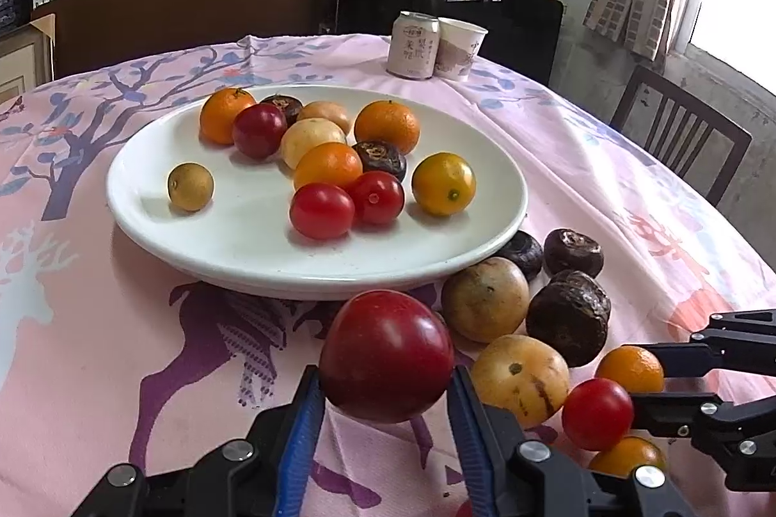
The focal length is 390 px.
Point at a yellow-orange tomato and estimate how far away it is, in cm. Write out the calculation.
Position in the image: (331, 163)
Edges: (296, 166), (361, 163)
Apparent size = sqrt((361 - 296)^2 + (166 - 163)^2) = 65 px
Physical size: about 3.5 cm
Depth = focal length * physical size / apparent size = 390 * 3.5 / 65 = 21.0 cm
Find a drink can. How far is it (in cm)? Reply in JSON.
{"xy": [416, 33], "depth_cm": 43.5}
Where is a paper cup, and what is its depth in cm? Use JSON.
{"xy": [459, 39], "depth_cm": 45.6}
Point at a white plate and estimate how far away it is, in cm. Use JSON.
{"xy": [242, 244], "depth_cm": 18.9}
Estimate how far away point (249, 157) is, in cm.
24.9
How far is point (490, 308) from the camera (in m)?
0.165
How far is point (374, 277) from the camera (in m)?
0.141
